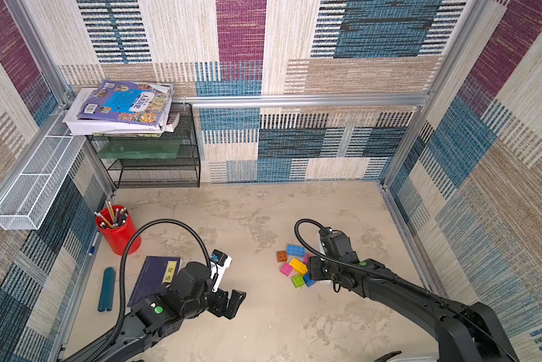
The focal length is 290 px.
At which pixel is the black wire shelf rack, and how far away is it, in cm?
(172, 157), 96.2 cm
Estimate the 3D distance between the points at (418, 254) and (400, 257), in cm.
11.0
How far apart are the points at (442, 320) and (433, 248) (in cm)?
64.4
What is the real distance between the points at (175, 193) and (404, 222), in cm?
93.8
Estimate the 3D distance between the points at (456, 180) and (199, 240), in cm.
79.8
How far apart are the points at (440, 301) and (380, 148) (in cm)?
80.3
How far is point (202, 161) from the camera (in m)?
1.179
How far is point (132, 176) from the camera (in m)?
1.210
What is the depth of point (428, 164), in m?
1.008
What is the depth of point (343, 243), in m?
0.699
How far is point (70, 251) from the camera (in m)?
0.981
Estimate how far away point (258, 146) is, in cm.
113.8
